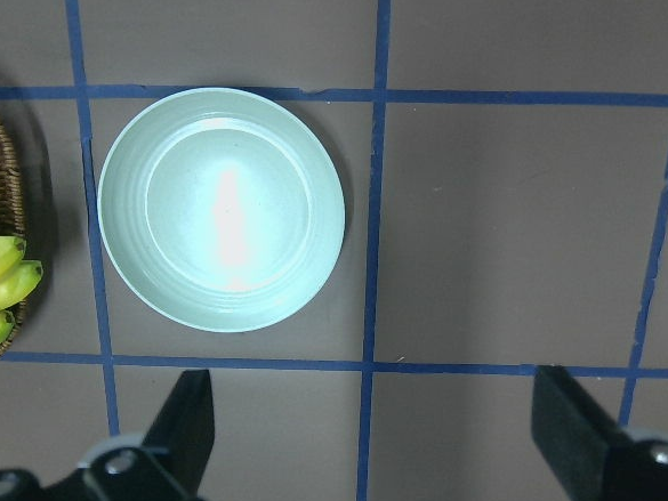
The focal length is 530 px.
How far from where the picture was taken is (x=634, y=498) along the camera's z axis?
8.3 cm

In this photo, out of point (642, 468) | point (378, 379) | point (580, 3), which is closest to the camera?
point (642, 468)

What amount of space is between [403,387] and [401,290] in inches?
3.74

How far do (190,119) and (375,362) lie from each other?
262mm

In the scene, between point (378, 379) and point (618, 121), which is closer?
point (618, 121)

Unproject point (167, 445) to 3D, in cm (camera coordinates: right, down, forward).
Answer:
(-3.4, 4.0, 10.9)

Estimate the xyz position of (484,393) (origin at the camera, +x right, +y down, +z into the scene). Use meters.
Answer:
(0.139, 0.131, 0.492)

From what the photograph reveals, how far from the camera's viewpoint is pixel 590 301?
0.465 m

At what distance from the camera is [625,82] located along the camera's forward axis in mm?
415

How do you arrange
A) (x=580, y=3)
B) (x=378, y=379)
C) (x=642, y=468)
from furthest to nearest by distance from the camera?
1. (x=378, y=379)
2. (x=580, y=3)
3. (x=642, y=468)

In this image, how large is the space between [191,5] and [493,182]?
0.902 feet

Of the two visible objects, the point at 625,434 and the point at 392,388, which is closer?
the point at 625,434

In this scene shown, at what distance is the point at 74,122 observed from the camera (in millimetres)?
432

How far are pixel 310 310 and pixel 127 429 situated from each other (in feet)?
0.707

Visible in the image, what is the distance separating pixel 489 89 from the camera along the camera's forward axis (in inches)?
16.47

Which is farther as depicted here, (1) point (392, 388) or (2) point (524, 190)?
(1) point (392, 388)

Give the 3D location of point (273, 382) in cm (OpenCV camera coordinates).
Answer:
(-5.6, 12.2, 49.3)

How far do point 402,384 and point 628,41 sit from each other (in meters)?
0.336

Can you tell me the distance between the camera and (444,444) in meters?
0.508

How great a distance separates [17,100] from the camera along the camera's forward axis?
16.85 inches

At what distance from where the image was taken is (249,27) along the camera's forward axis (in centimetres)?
40.9

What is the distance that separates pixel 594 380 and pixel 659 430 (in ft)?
0.280

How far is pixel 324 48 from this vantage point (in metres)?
0.412
